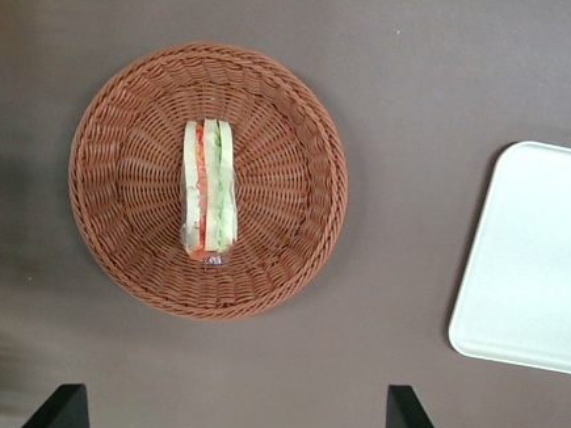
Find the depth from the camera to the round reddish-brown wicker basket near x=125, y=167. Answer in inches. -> It's 22.6 in away.
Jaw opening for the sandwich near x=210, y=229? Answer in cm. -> 4.9 cm wide.
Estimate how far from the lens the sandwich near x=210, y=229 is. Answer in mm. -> The camera is 483 mm from the sandwich near x=210, y=229.
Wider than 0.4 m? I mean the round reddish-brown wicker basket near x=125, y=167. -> nope
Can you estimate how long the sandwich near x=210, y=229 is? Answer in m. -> I'd put the sandwich near x=210, y=229 at 0.150 m.
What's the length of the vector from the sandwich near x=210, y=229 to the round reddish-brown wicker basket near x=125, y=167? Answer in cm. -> Close to 15.8 cm.
